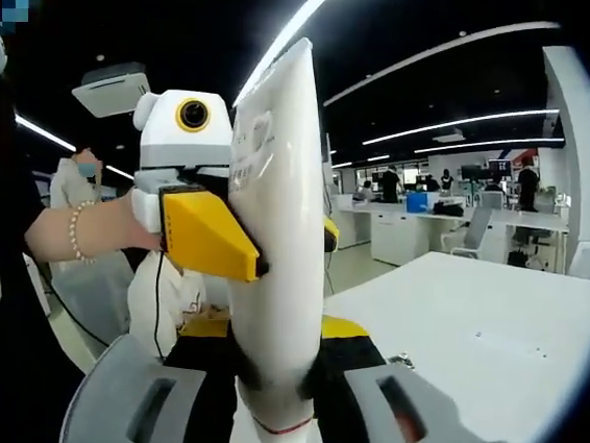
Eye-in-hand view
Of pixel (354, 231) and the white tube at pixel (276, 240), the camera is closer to the white tube at pixel (276, 240).
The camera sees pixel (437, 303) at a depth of 0.5m.
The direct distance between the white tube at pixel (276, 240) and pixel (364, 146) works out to 6.0m.
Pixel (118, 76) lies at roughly 1.4m from the camera.
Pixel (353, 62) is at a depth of 2.3m.
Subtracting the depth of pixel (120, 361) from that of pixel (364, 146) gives 5.2m.
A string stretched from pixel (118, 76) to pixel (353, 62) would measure 2.8m.
